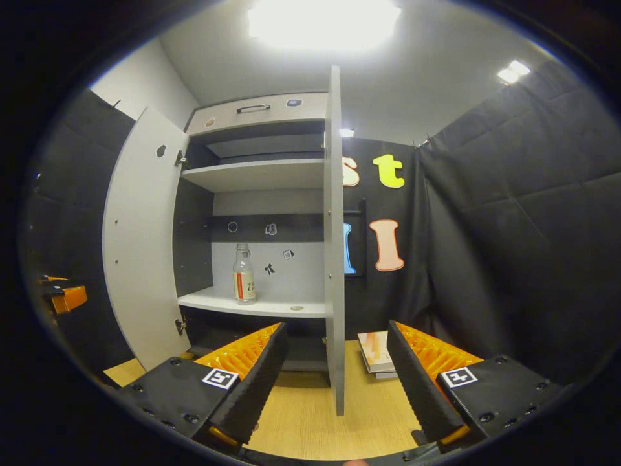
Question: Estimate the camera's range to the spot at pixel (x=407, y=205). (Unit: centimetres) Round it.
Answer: 120

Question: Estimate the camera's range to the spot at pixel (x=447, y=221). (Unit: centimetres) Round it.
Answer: 98

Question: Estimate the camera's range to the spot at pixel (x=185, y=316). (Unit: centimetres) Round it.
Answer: 56

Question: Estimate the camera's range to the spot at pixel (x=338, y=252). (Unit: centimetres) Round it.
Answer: 26

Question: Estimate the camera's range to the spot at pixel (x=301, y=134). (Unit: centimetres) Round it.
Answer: 66

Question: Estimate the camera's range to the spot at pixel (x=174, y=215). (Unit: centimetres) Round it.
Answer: 57

